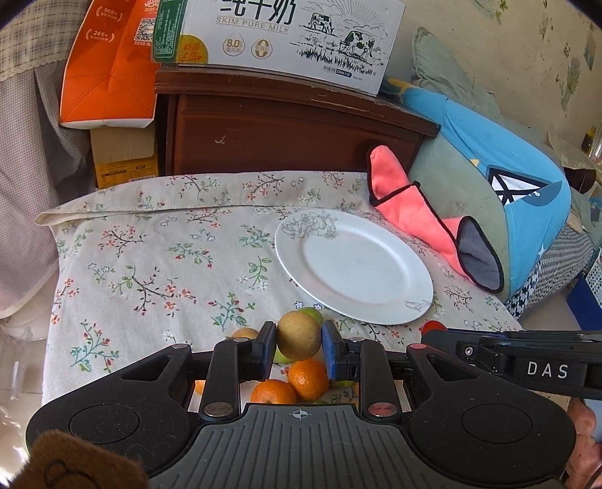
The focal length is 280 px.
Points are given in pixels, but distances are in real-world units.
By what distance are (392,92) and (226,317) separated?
1.979 ft

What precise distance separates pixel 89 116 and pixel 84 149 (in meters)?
0.086

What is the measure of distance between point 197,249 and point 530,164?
487 millimetres

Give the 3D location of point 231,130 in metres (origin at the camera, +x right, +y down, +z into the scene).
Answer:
(-0.096, -0.176, 0.345)

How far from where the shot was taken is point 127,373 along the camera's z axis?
7.2 cm

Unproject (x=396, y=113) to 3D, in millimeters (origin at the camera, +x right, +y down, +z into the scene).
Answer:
(158, -243, 401)

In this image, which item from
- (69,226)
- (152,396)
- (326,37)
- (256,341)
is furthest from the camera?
(326,37)

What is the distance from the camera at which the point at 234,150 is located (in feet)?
1.207

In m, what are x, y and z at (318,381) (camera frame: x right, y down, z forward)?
(0.012, 0.086, 0.185)

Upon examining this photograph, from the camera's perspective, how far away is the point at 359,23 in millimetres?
324

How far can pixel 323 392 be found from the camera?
0.614 feet

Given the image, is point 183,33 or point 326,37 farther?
point 326,37

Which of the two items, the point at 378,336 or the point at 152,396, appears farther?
the point at 378,336

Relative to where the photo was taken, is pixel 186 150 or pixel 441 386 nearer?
pixel 441 386

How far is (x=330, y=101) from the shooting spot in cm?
35.0

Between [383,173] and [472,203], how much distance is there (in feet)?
0.556

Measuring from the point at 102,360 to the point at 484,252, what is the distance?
0.521 meters

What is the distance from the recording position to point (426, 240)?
435 millimetres

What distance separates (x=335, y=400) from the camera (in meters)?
0.201

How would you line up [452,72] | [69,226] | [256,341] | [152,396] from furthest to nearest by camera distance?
[452,72], [69,226], [256,341], [152,396]

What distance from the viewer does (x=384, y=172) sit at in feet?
1.492

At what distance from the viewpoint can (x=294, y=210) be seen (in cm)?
40.8
